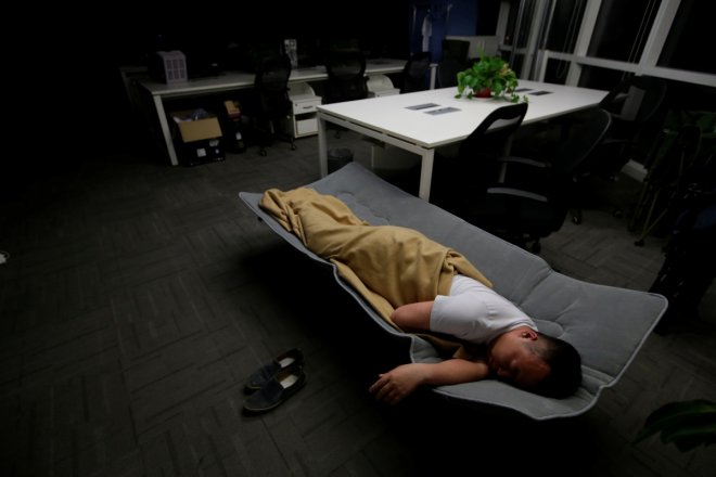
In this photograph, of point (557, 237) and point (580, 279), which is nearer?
point (580, 279)

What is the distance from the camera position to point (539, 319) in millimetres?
1398

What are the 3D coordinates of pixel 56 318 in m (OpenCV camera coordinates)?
(-1.58, 0.42, 1.85)

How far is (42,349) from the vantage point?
1677 mm

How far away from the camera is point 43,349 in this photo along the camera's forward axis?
1.68 meters

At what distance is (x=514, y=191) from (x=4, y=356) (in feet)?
8.36

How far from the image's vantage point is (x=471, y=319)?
3.83 ft

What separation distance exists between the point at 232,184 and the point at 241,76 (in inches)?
64.6

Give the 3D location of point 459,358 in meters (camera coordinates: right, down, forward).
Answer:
(0.35, 0.41, 1.21)

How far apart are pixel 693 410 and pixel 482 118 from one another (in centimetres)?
209

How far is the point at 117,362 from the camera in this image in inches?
63.7

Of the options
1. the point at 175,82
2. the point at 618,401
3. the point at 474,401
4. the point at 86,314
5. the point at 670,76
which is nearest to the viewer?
the point at 474,401

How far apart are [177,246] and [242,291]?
2.47ft

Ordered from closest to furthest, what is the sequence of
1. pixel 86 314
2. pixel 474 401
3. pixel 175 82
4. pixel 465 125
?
pixel 474 401
pixel 86 314
pixel 465 125
pixel 175 82

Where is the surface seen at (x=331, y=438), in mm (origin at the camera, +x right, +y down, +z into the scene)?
(-100, 753, 1326)

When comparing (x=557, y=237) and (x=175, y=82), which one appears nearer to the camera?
(x=557, y=237)

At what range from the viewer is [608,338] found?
3.96 feet

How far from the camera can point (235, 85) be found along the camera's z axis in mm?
3805

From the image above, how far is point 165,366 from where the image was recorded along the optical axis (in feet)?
5.24

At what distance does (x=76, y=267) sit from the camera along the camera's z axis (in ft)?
7.29

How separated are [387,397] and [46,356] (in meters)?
1.64

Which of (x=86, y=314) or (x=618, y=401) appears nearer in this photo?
(x=618, y=401)

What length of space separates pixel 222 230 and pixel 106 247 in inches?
29.7
